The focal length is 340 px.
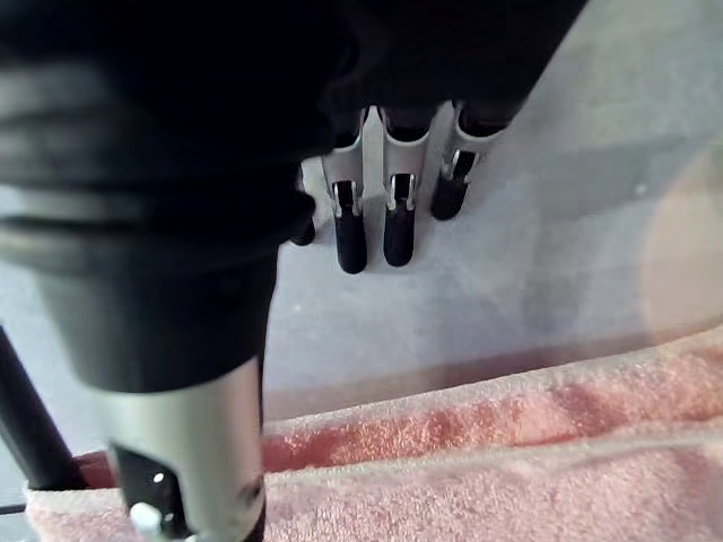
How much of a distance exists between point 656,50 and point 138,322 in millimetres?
210

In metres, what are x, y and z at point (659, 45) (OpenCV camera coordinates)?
(0.129, -0.100, 0.139)

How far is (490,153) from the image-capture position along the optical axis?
15.3cm

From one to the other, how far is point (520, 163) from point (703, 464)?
18.0 cm

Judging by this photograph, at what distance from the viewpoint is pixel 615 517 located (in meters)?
0.166

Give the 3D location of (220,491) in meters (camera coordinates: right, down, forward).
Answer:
(-0.028, 0.044, 0.071)

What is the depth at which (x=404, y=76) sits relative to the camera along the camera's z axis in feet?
0.218

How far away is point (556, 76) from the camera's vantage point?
143mm

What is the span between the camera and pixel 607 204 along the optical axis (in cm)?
16.0

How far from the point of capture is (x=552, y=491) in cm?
17.1

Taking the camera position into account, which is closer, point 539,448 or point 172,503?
point 172,503

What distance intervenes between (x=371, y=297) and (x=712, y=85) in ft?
0.583

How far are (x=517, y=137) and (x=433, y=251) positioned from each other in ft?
0.202

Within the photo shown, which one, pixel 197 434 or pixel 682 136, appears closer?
pixel 197 434

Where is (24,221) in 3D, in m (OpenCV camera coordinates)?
(-0.044, -0.008, 0.045)

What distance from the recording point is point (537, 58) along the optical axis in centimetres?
7.3

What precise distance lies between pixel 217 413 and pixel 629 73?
199mm

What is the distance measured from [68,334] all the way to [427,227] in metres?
0.142

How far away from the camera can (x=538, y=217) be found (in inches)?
6.37

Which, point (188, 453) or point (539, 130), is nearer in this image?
point (188, 453)

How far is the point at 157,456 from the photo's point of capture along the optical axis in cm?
6.1
